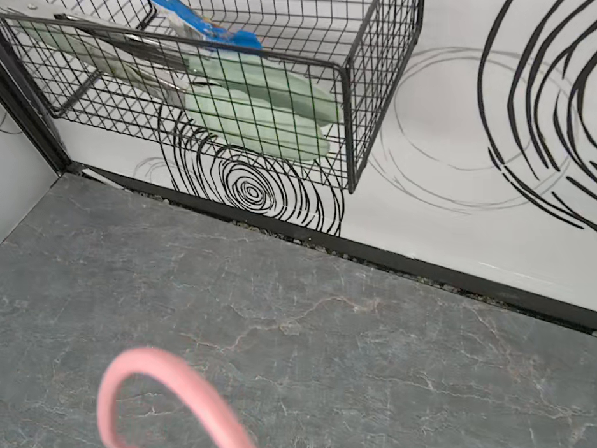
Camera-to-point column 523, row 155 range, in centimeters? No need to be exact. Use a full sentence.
Along the camera's viewing axis, point column 523, row 155 is 42 centimeters out.

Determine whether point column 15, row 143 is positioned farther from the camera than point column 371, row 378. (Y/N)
Y

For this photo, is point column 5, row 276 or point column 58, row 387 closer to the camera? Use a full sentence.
Of point column 5, row 276 and point column 58, row 387, nearest the camera position is point column 58, row 387.

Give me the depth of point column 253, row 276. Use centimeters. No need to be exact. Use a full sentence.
The distance from the camera to point column 253, row 276 is 59 centimeters.

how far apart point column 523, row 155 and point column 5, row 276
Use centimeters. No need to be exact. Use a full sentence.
The vector from point column 523, row 155 to point column 5, row 276 has a length of 73 centimeters.

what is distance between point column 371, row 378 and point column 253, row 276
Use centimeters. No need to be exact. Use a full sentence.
Going straight from point column 371, row 378 to point column 253, row 276 covers 20 centimeters.

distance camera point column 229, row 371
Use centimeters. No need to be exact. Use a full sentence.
The camera sees point column 229, row 371 at a depth of 51 centimeters.

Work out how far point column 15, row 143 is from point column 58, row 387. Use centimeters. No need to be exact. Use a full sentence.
Measured in 3D, the distance from point column 15, row 143 to point column 58, row 387 is 45 centimeters.

